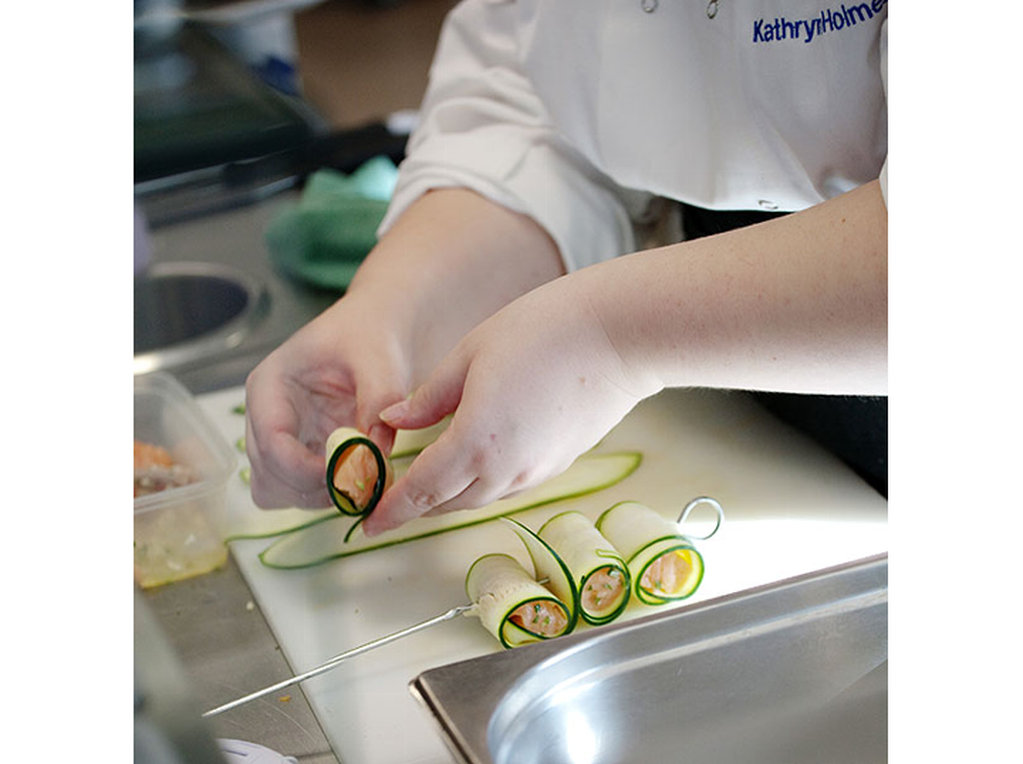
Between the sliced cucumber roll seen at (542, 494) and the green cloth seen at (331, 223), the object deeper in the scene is the green cloth.
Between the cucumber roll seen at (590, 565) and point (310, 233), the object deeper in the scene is point (310, 233).
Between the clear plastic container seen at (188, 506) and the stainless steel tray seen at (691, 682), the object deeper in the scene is the clear plastic container.
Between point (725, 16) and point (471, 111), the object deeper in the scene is point (471, 111).
